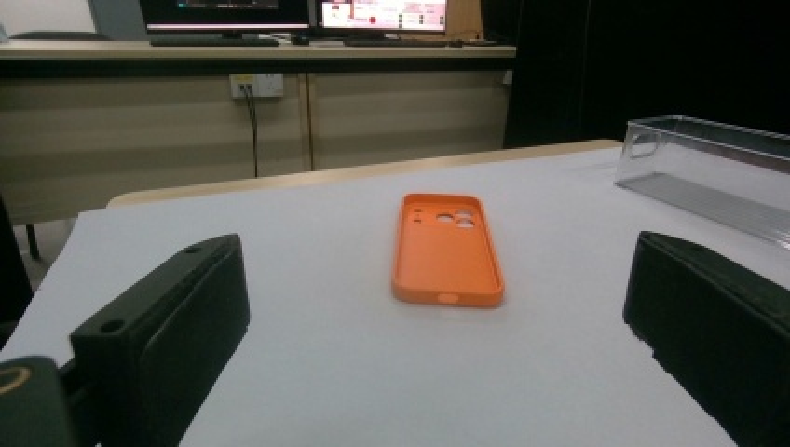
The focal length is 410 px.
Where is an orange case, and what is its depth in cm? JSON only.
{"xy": [446, 270], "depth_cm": 29.8}
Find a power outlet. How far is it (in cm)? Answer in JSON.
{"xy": [265, 84], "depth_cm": 137.4}
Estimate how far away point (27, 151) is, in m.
1.173
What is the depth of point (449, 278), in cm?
29.0
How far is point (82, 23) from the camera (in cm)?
234.1
